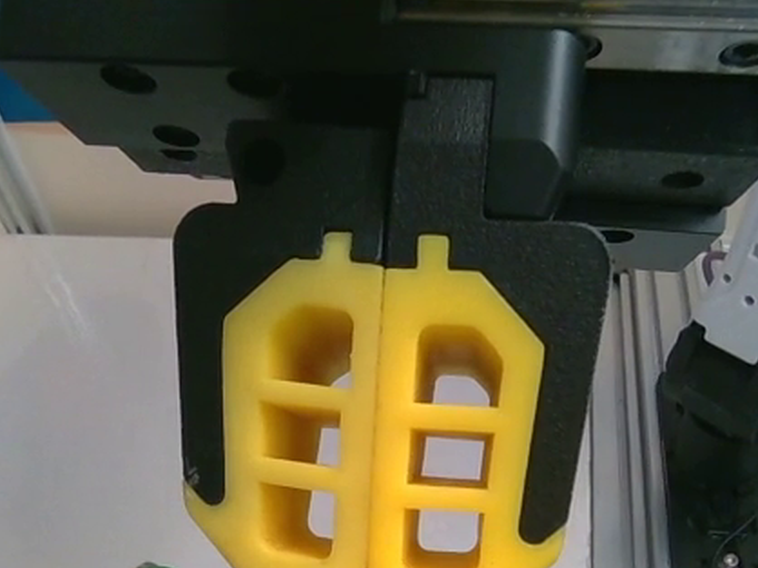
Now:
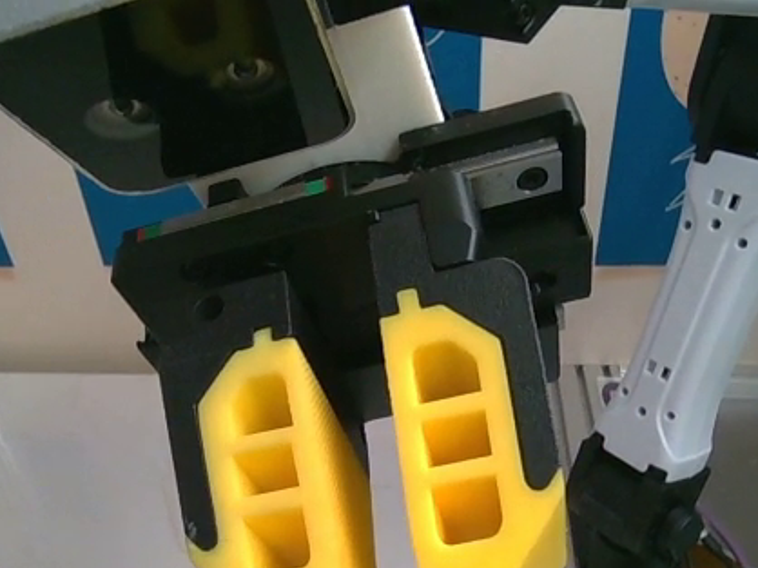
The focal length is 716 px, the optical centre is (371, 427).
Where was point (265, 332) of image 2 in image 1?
moved
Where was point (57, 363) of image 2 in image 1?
[126, 228]
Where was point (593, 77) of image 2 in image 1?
out of view
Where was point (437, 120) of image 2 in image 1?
out of view
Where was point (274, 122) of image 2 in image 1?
moved
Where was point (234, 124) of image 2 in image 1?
moved
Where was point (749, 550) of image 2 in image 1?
out of view
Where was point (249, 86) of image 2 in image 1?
moved
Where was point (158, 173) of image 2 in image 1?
moved
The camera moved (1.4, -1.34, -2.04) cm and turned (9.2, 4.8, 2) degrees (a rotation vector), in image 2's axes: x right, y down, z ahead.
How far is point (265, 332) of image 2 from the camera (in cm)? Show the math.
In image 1: it moved, so can't triangulate
Depth by eye ≈ 12.7 cm
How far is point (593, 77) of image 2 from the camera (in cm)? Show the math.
In image 1: out of view, so can't triangulate
Depth by eye ≈ 61.7 cm
